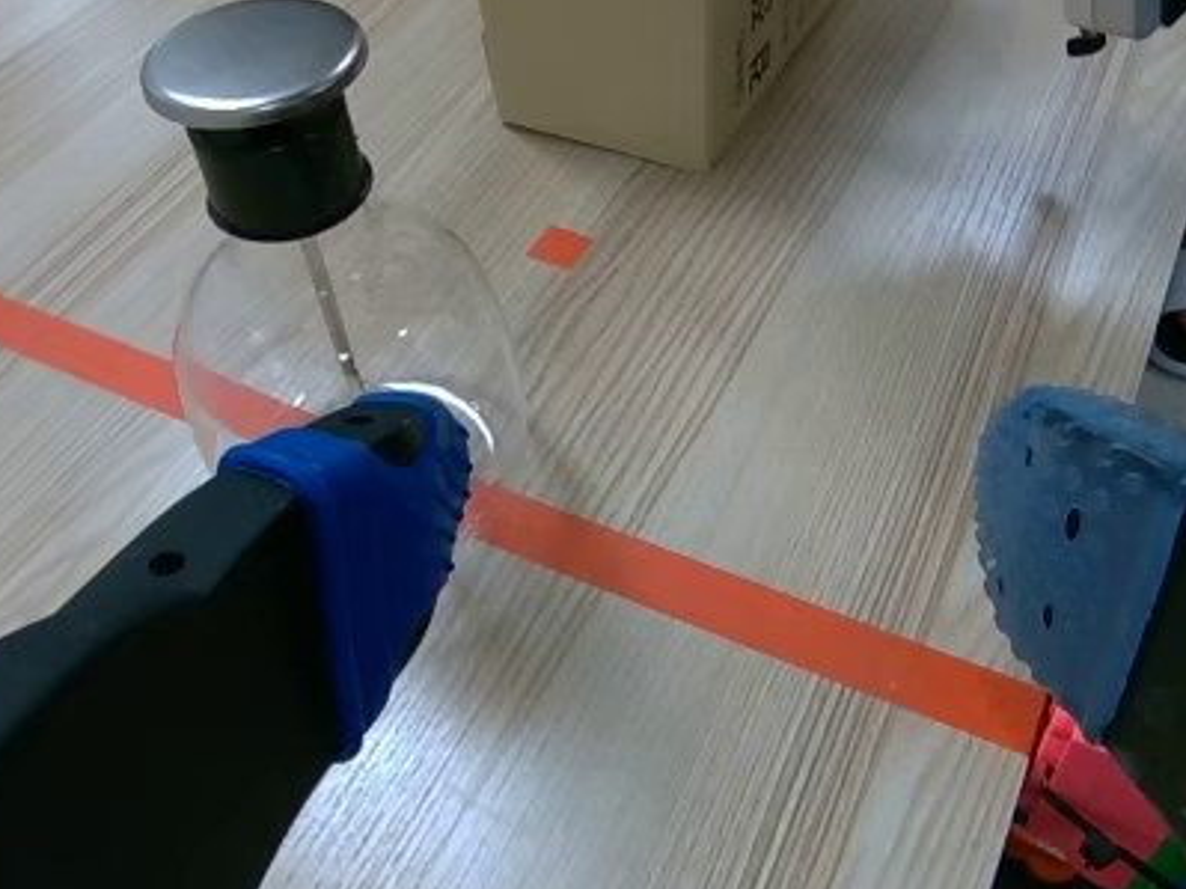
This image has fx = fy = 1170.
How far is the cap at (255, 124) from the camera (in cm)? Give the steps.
Physical size ≈ 5.4 cm
Edge pixels: (252, 1), (258, 239)
Apparent size = √((258 − 252)² + (239 − 1)²) = 238 px
Distance from the camera = focal length × physical size ÷ apparent size = 1170 × 5.4 ÷ 238 = 26.5 cm
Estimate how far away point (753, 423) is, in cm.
37.2
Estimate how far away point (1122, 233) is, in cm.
41.8
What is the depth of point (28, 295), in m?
0.438
